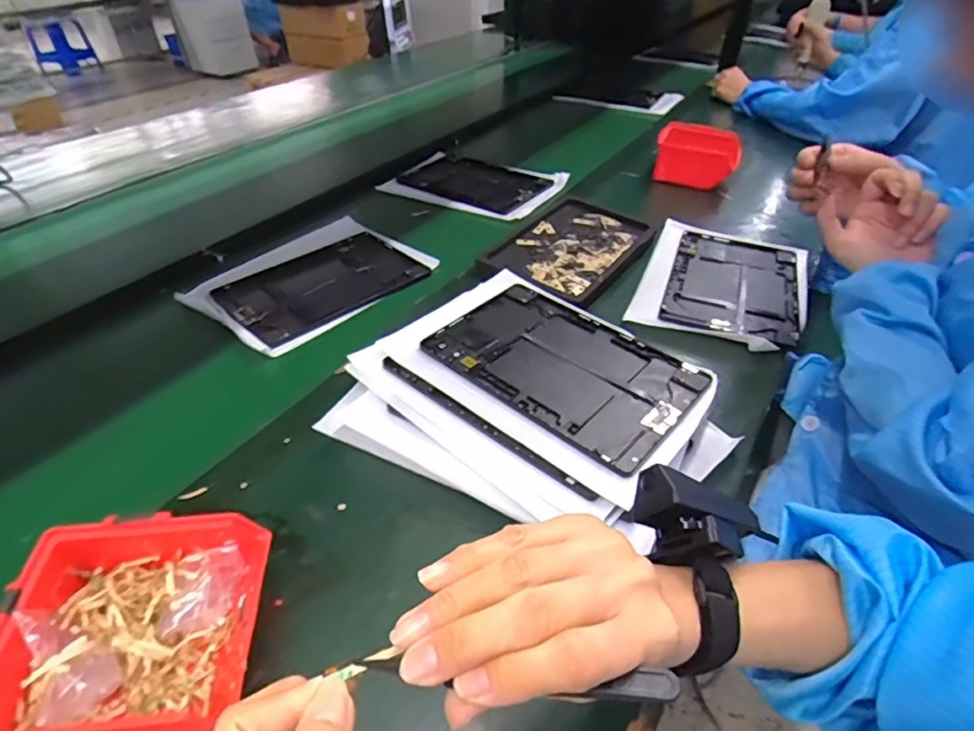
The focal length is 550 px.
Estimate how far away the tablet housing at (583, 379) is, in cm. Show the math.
Edge pixels: (474, 308), (671, 429)
Actual span ~ 22.4 cm
Apparent span = sqrt((671 - 474)**2 + (429 - 308)**2) = 231 px
Distance = focal length * actual span / apparent span = 550 * 22.4 / 231 = 53.3 cm
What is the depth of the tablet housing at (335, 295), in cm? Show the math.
Edge pixels: (211, 296), (430, 269)
Actual span ~ 28.7 cm
Apparent span = sqrt((430 - 211)**2 + (296 - 269)**2) = 221 px
Distance = focal length * actual span / apparent span = 550 * 28.7 / 221 = 71.4 cm
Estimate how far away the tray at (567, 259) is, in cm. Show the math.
Edge pixels: (480, 261), (655, 231)
Actual span ~ 24.2 cm
Apparent span = sqrt((655 - 480)**2 + (261 - 231)**2) = 178 px
Distance = focal length * actual span / apparent span = 550 * 24.2 / 178 = 74.8 cm
